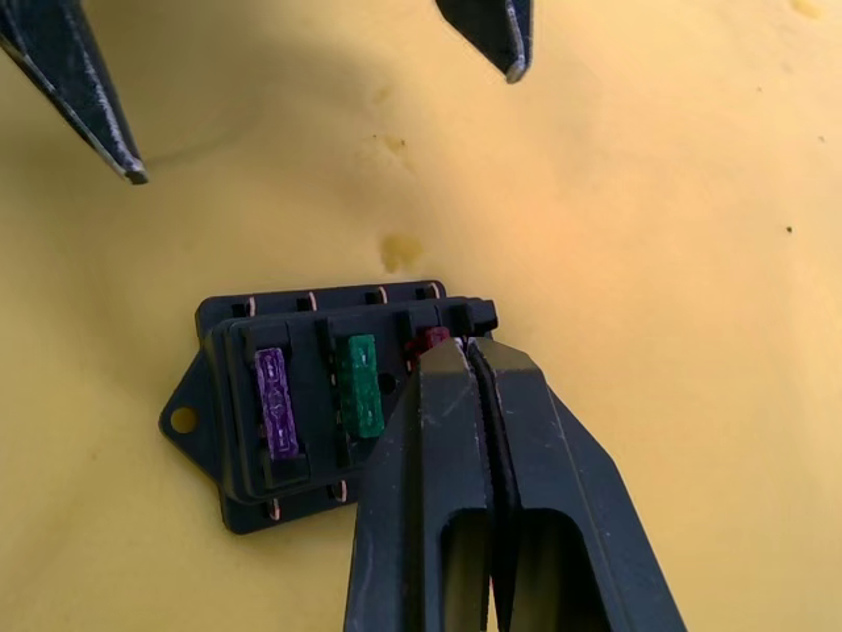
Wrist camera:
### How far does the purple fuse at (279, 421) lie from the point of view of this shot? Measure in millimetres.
109 millimetres

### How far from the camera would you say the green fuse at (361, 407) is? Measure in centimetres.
11.4 centimetres

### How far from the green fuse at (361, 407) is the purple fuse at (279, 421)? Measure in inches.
0.7 inches

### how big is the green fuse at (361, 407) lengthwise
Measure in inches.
0.9 inches

